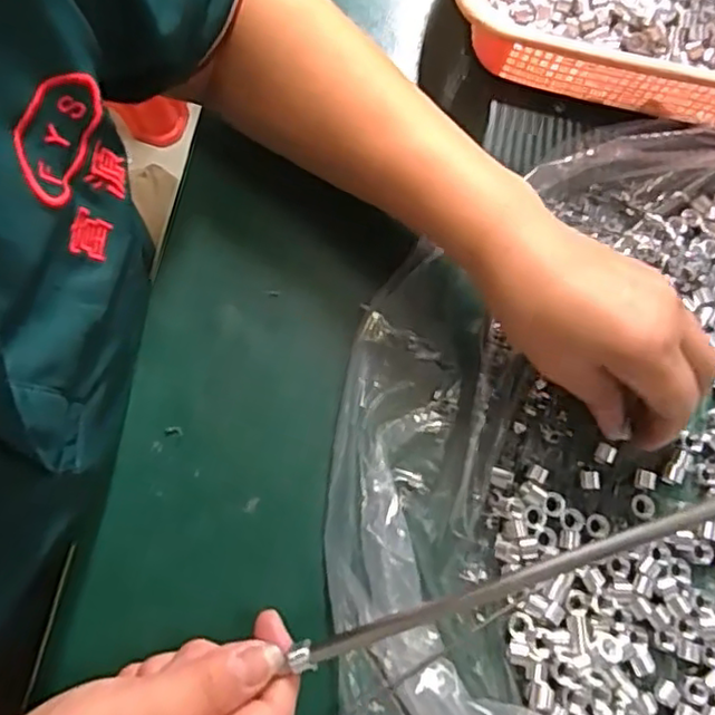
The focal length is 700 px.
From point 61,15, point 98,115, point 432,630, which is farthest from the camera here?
point 432,630

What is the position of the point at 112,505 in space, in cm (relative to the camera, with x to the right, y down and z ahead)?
(-12.4, 7.2, 37.1)

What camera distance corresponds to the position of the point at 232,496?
0.378 meters

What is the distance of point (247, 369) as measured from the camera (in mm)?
389

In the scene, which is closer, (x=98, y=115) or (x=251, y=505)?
(x=98, y=115)

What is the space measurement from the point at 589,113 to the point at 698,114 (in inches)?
2.52

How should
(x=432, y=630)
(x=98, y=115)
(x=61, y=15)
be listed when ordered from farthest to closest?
(x=432, y=630), (x=98, y=115), (x=61, y=15)

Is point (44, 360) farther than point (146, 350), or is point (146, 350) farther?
point (146, 350)

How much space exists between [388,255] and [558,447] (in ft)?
0.475

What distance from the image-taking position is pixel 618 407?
0.360m

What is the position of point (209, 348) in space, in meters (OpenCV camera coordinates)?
(-0.082, -0.008, 0.393)

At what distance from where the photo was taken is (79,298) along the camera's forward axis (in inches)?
10.21

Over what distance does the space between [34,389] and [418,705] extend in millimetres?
235

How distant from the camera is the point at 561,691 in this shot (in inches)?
13.86

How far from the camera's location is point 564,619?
362 mm

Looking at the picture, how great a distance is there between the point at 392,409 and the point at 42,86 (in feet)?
0.762

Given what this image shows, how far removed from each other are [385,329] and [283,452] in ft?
0.283

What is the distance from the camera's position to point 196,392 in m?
0.387

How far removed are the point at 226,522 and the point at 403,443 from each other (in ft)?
0.328

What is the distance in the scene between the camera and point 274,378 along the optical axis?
0.387m

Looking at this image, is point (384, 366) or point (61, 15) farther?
point (384, 366)

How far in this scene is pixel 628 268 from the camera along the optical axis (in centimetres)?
33.4

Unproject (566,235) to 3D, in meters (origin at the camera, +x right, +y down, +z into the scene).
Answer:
(0.102, -0.061, 0.335)
